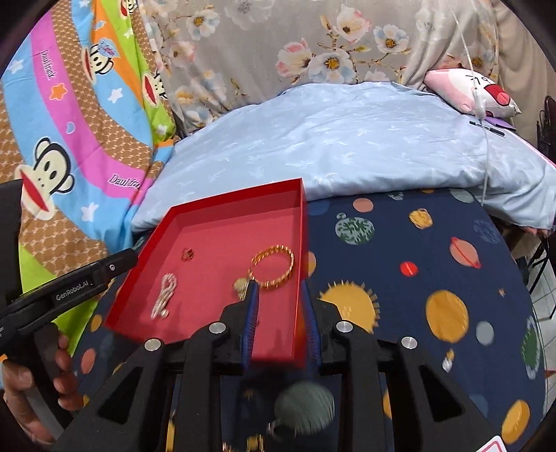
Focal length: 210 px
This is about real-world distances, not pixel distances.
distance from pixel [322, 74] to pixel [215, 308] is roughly 104.1 centimeters
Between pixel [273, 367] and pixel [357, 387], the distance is 14.3 centimeters.
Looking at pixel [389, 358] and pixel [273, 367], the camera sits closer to pixel [389, 358].
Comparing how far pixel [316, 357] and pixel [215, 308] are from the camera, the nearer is pixel [316, 357].
